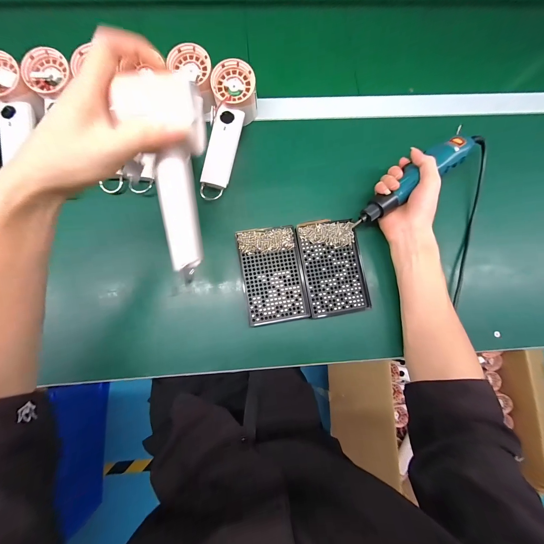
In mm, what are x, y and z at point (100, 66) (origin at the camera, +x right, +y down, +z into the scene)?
(-134, -161, 193)

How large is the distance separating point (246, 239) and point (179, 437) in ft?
1.160

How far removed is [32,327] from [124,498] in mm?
1160

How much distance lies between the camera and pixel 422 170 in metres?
0.336

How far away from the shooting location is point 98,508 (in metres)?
0.890

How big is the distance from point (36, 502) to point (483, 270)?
59.9cm

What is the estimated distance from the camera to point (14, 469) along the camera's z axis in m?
0.210

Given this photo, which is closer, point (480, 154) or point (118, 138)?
point (118, 138)

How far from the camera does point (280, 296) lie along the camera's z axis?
357 millimetres

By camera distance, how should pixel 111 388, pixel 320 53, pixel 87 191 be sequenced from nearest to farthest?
pixel 87 191 < pixel 320 53 < pixel 111 388

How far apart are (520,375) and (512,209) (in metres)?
0.585

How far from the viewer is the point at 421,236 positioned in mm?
323

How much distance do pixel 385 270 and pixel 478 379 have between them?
0.564 ft

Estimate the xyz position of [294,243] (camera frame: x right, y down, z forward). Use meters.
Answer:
(0.033, -0.042, 0.363)

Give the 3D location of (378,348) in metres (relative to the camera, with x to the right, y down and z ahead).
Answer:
(0.167, 0.121, 0.389)

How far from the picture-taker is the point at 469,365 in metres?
0.308

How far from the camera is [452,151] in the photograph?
1.155ft

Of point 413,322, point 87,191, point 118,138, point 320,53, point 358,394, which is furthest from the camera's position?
point 358,394

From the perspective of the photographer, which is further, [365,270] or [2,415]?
[365,270]

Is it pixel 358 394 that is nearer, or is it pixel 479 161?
pixel 479 161

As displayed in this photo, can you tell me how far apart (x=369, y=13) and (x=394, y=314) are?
0.677 m

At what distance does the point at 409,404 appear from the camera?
0.351 m

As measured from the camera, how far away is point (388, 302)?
374mm
